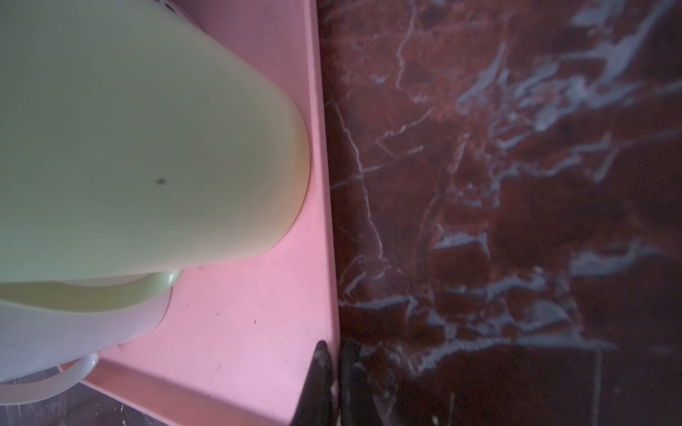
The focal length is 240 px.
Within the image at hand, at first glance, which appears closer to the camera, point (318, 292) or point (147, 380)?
point (318, 292)

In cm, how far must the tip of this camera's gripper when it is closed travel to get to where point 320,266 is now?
3.1

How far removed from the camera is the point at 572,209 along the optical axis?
0.07 m

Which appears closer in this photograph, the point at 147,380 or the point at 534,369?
the point at 534,369

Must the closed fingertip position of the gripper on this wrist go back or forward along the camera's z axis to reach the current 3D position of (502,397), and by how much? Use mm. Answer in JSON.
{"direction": "back", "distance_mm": 19}

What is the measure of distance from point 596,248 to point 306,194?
0.305ft

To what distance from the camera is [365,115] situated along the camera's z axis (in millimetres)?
96

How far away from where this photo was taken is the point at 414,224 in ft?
0.29

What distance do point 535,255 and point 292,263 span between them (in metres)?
0.09

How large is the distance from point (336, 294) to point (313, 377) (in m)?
0.03

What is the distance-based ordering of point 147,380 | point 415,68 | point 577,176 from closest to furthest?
1. point 577,176
2. point 415,68
3. point 147,380

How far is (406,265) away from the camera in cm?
8.8

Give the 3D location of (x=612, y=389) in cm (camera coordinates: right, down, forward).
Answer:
(7.5, 4.4, 6.4)

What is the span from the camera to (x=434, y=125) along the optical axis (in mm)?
85

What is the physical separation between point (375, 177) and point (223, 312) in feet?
0.33

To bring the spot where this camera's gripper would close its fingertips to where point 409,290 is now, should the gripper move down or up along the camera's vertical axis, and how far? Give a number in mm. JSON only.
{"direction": "up", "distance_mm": 25}

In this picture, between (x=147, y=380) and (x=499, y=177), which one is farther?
(x=147, y=380)

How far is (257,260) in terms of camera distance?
0.371 feet

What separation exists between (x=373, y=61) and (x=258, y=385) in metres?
0.14

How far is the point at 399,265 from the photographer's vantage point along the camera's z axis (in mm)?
89

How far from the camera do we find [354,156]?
3.87 inches

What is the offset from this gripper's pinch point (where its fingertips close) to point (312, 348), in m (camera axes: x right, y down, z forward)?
(-0.007, 0.003, 0.008)

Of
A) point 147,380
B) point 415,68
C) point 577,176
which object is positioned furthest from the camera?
point 147,380

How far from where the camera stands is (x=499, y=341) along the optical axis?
0.07 m

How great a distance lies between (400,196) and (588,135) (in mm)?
54

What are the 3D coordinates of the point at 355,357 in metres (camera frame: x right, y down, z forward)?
(0.008, 0.046, 0.082)

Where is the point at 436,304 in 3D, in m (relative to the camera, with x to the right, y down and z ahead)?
(0.036, 0.029, 0.084)
